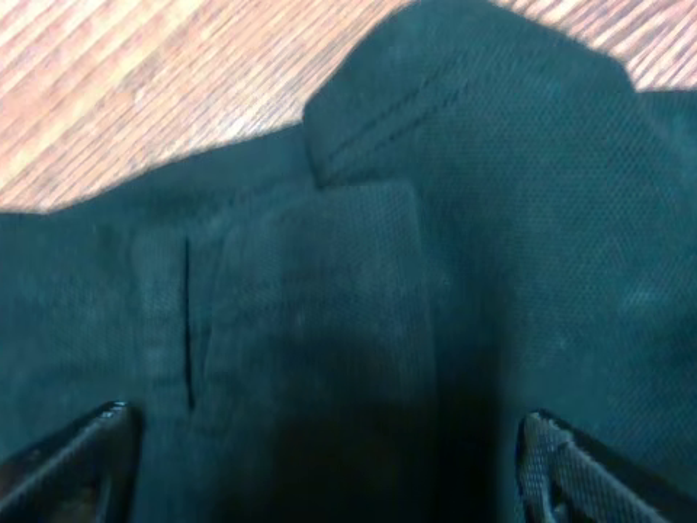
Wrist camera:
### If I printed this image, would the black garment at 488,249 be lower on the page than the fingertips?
no

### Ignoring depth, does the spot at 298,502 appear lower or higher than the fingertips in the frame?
lower

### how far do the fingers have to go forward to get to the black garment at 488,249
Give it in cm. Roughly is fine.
2

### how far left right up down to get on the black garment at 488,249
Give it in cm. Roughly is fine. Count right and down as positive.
[3, -3]

